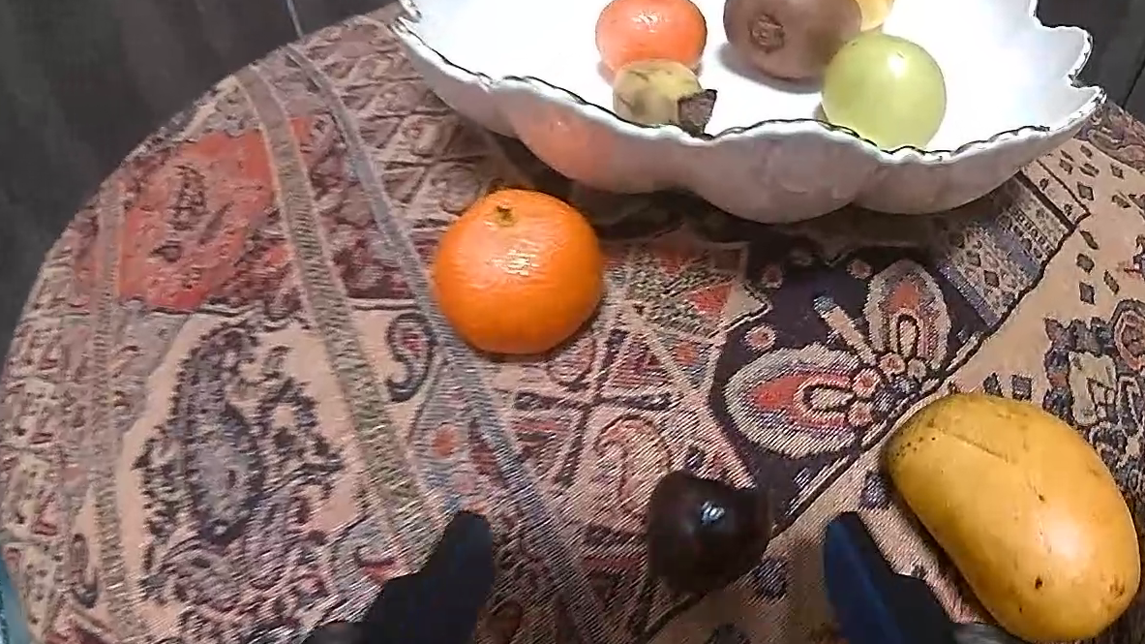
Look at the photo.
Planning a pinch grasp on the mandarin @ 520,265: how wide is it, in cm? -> 4.5 cm
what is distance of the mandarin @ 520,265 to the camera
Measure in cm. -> 14.5 cm
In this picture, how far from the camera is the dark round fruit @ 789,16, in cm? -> 19.9 cm
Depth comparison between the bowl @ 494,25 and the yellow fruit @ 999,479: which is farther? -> the bowl
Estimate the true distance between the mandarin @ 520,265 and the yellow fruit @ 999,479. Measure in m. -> 0.126 m
